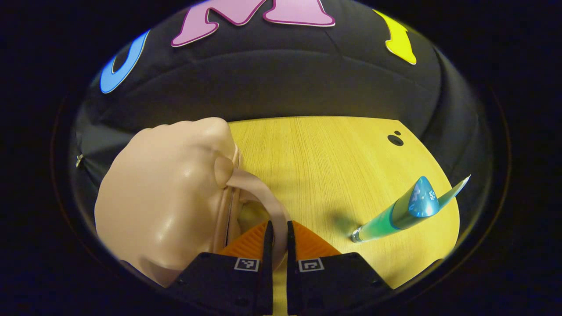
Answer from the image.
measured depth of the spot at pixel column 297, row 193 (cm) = 24
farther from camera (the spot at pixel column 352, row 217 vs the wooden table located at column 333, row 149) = wooden table located at column 333, row 149
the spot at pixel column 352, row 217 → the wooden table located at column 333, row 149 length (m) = 0.18
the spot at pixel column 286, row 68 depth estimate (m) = 0.26
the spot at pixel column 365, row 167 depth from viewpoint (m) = 0.27
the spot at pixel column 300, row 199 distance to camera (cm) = 23
